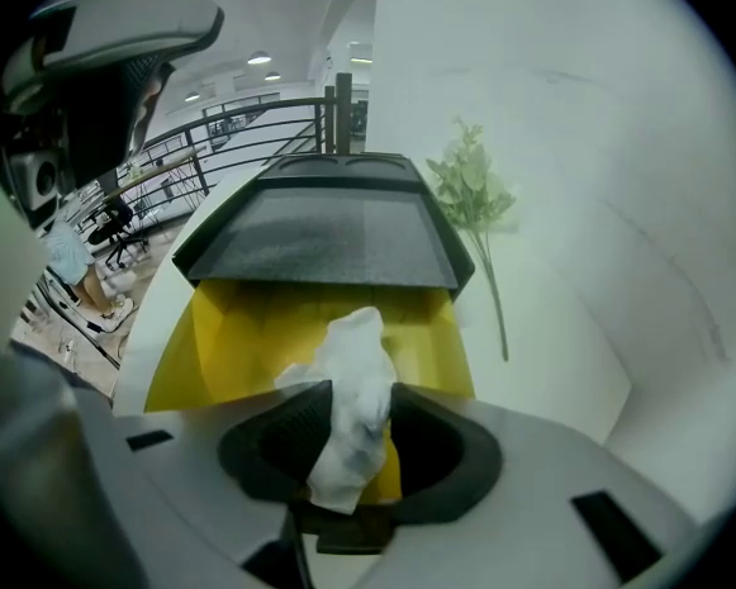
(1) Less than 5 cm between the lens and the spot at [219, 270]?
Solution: No
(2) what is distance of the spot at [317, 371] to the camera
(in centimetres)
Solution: 10.8 cm
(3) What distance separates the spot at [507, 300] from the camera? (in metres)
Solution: 0.195 m
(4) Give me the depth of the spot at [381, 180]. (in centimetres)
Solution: 19.6 cm
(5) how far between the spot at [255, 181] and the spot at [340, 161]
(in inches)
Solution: 4.6 in
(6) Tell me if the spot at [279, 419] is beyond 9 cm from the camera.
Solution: No
